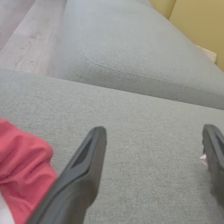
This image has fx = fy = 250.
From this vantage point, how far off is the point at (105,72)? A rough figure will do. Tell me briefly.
It's roughly 60 centimeters from the lens.
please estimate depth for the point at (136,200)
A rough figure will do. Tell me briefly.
23 centimeters, roughly.
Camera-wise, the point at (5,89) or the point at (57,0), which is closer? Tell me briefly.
The point at (5,89) is closer to the camera.
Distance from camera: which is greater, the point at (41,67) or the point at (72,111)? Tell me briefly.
Farther: the point at (41,67)
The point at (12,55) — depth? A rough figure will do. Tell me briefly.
About 121 centimeters from the camera.
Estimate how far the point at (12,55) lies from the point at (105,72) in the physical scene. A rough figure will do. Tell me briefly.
I get 78 centimeters.
